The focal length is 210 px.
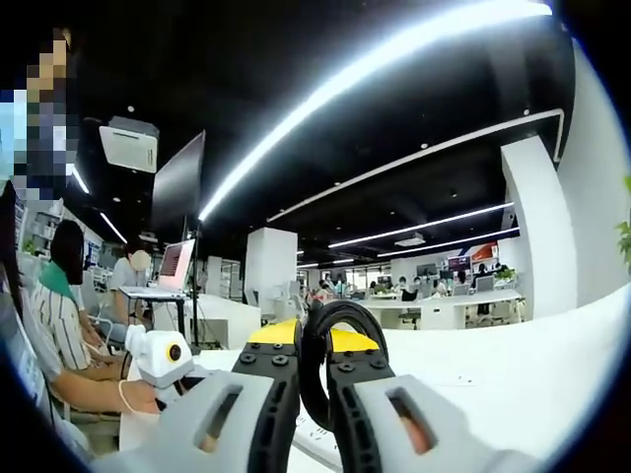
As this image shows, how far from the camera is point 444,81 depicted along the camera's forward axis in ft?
4.465

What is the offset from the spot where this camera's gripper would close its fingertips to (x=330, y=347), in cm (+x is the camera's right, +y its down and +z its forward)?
(-0.3, -0.3, -4.0)

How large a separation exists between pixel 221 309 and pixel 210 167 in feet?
7.438

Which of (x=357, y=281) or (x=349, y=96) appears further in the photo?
(x=357, y=281)

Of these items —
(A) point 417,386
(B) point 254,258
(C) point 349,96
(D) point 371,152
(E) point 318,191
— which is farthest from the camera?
(B) point 254,258

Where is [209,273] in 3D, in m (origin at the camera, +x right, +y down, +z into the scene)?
(-2.804, 1.013, 5.039)

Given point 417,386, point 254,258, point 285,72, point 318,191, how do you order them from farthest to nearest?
1. point 254,258
2. point 318,191
3. point 285,72
4. point 417,386

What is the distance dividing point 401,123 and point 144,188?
4560 millimetres

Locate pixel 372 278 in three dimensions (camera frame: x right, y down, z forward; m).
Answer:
(1.452, 1.068, 5.007)

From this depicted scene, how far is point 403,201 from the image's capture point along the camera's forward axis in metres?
3.804

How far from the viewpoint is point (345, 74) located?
1.405 m

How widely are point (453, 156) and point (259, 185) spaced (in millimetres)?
3263

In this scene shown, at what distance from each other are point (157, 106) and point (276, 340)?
3031 millimetres

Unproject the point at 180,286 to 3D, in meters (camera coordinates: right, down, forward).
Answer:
(-0.561, 0.213, 0.732)

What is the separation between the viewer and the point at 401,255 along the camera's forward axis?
17.063ft

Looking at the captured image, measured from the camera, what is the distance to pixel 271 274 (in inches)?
187.94

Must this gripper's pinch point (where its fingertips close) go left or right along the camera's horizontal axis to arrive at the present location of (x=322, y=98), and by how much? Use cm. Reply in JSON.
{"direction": "right", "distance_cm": 7.2}

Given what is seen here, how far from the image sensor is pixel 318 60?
144.3cm

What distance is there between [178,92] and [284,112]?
4.392 feet

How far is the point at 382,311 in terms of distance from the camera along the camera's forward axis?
2.856 m

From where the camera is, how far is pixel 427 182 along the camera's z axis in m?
3.128

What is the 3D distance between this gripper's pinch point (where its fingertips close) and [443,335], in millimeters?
884

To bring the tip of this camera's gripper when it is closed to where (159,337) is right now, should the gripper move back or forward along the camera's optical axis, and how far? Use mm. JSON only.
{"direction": "forward", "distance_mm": 52}

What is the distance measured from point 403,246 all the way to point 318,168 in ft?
11.110

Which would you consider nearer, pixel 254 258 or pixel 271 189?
pixel 271 189

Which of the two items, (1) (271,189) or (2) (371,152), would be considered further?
(1) (271,189)

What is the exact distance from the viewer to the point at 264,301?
14.573 ft
